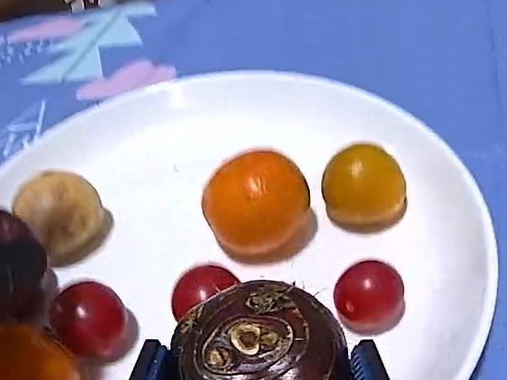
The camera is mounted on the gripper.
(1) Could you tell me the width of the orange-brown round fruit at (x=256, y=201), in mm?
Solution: about 44mm
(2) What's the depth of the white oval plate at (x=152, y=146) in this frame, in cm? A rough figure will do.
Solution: about 31cm
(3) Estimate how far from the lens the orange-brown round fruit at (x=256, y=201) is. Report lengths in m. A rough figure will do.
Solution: about 0.22m
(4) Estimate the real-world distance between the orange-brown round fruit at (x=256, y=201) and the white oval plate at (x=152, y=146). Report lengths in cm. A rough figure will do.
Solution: about 11cm
